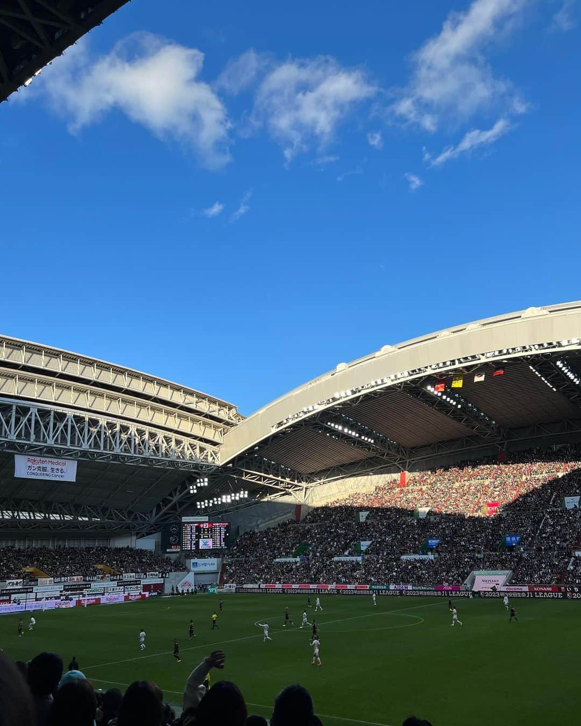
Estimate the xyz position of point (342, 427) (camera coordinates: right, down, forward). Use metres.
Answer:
(6.07, 7.58, 73.06)

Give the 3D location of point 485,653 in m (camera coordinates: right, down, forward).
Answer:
(8.94, 13.31, 28.64)

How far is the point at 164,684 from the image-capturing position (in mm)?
24938

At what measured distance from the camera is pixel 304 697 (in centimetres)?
457

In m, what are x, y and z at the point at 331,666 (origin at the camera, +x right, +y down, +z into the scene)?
(1.83, 13.47, 27.70)

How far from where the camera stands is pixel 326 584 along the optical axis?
6906cm

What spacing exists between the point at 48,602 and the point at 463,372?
47.3m

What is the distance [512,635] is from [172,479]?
53587mm

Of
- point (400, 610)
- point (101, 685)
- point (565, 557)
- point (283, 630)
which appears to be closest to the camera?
point (101, 685)

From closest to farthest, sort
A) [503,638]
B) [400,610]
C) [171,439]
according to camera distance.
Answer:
[503,638] → [400,610] → [171,439]

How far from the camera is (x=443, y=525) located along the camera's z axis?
72.9 m

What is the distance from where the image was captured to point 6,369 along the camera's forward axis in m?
62.5

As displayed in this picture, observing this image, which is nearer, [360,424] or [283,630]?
[283,630]

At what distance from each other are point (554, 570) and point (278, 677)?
3964 centimetres

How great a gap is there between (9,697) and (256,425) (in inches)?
2743

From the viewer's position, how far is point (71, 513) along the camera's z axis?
77.7 metres

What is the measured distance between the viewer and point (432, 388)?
62781 millimetres

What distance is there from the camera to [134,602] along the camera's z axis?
69.4 m

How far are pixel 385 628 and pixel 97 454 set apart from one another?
36.7 m

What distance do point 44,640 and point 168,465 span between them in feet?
105

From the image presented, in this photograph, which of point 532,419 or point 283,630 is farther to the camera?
point 532,419

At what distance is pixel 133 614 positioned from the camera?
54.8m
